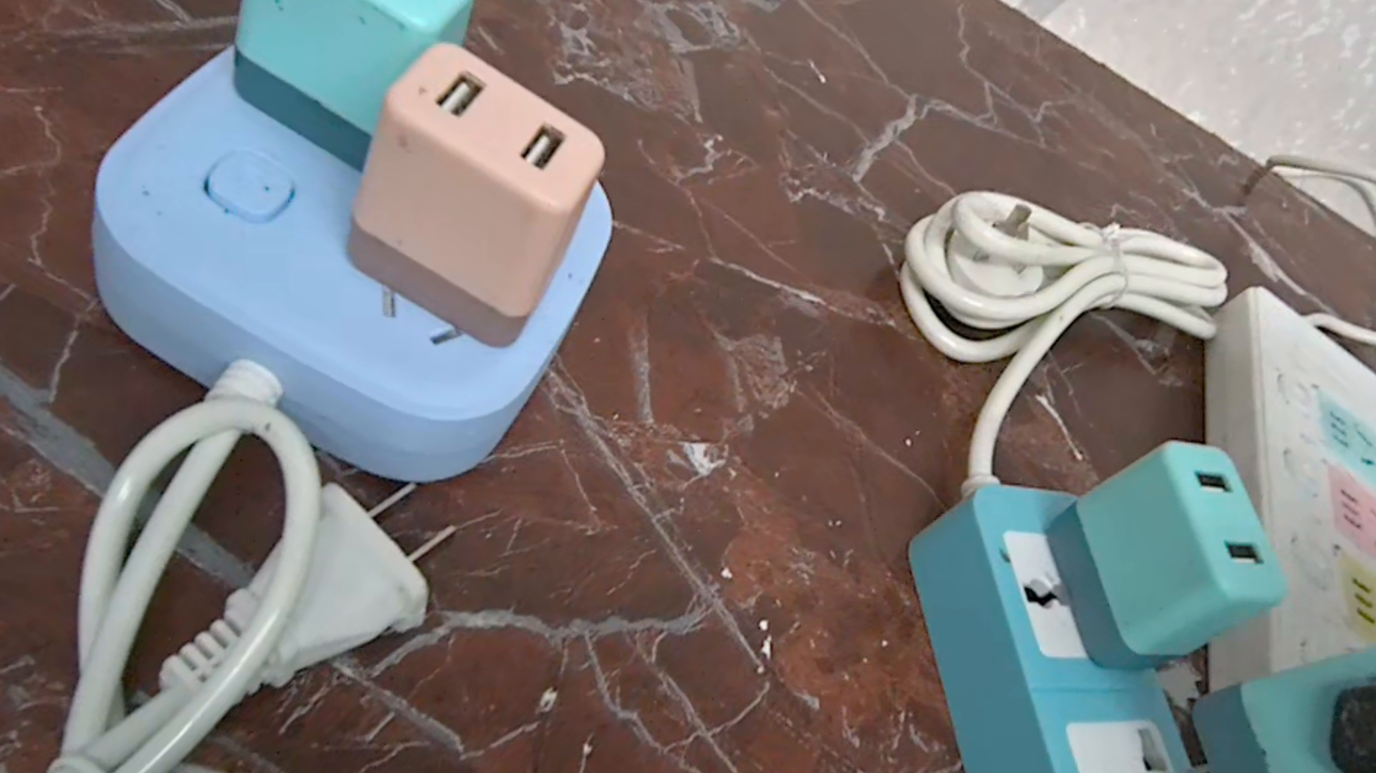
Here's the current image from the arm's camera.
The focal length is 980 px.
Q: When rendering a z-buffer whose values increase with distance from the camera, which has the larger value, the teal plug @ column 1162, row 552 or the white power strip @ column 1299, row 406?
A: the white power strip
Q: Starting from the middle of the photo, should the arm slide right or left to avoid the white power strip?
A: left
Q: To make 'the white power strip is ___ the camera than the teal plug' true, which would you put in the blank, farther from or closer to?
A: farther from
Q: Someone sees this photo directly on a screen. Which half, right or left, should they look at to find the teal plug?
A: right
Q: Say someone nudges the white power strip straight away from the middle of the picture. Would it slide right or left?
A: right
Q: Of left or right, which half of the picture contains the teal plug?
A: right
